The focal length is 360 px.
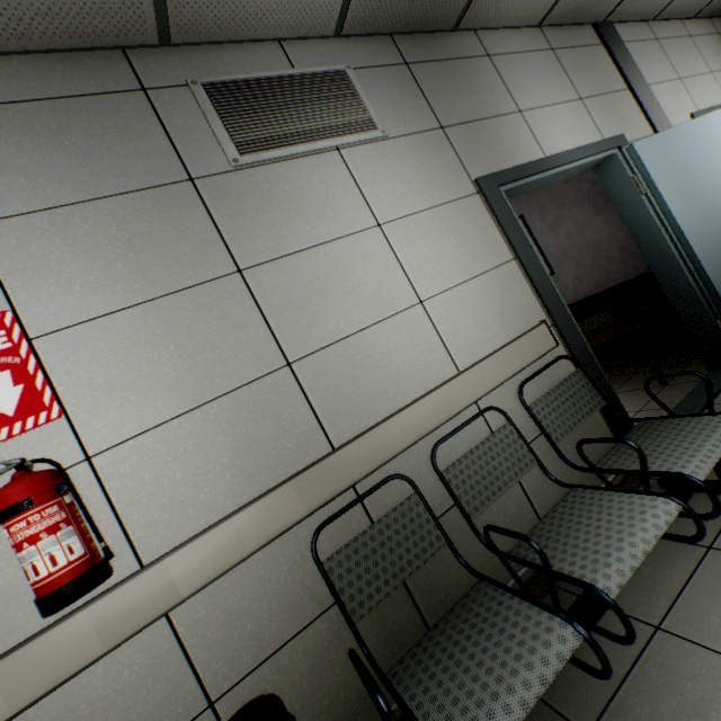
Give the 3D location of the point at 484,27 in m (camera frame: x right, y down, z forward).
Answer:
(0.94, -2.51, 2.71)

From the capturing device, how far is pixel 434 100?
7.82 ft

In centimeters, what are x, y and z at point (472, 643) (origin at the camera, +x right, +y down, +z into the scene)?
(37, 94, 119)

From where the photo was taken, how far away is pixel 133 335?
4.75 ft

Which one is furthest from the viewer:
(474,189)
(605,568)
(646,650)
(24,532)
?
(474,189)

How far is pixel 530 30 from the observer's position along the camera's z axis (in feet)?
9.80

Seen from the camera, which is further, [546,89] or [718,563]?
[546,89]

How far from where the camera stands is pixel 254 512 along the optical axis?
4.63 feet

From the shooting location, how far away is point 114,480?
132 centimetres

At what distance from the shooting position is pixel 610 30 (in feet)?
11.2

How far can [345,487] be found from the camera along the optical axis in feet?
5.12

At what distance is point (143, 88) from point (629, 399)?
4348 millimetres

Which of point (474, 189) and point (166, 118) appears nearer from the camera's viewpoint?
point (166, 118)

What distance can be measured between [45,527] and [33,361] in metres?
0.60

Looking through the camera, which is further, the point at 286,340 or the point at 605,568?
the point at 286,340

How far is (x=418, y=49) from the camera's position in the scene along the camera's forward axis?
8.02 ft

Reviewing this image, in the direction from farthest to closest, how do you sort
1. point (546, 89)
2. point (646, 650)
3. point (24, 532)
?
point (546, 89), point (646, 650), point (24, 532)

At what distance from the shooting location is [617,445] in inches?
74.2

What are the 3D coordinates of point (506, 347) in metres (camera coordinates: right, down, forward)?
(0.83, -0.07, 2.06)

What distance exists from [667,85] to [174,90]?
4.71 m

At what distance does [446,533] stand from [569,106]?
3.41m

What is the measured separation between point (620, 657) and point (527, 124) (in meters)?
3.19

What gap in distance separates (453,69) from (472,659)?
331 centimetres
